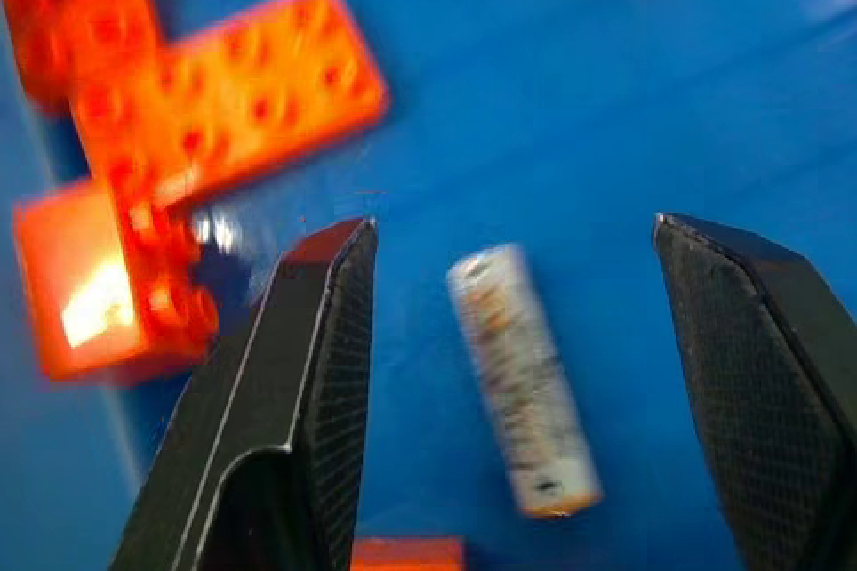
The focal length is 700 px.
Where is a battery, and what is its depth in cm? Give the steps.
Pixel: (500, 313)
Edges: (481, 251), (564, 514)
Size in the image = √((564 − 481)² + (514 − 251)²) = 276 px
True size ≈ 4.8 cm
Depth = focal length × true size ÷ size in the image = 700 × 4.8 ÷ 276 = 12.2 cm
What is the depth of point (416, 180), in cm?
14.8
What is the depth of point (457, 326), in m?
0.139
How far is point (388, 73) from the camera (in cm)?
15.6
